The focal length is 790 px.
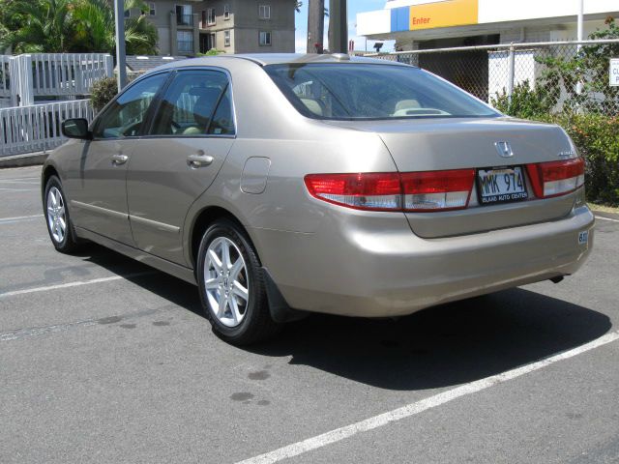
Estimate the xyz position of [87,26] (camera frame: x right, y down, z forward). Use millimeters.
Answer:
(-7616, -7052, 27219)

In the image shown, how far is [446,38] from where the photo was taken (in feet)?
86.9

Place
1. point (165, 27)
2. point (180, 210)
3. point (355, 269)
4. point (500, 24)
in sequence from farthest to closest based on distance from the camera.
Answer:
point (165, 27), point (500, 24), point (180, 210), point (355, 269)

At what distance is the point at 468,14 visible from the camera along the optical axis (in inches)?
944

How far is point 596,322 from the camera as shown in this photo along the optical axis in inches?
201

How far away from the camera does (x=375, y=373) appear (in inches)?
168

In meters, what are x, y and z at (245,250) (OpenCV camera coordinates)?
(-0.36, 0.10, 4.41)

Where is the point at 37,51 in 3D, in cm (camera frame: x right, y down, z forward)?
(-955, -632, 2781)

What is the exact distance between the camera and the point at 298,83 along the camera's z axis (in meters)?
4.66

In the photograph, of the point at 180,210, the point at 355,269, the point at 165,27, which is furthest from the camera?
the point at 165,27

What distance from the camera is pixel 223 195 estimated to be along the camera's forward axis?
4.46 metres

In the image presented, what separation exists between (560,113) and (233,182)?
7.26 meters

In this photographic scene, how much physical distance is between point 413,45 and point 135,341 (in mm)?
24882

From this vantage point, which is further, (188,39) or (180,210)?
(188,39)

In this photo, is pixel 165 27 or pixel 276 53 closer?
pixel 276 53

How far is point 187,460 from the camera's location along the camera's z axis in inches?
129

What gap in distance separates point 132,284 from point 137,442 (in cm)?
283

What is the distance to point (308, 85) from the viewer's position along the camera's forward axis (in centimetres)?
468

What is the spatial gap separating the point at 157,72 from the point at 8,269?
2251mm

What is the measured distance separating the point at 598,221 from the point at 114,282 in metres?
5.33

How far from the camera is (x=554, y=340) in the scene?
475 centimetres

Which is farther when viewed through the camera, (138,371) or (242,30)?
(242,30)

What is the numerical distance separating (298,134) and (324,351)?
1.30 m
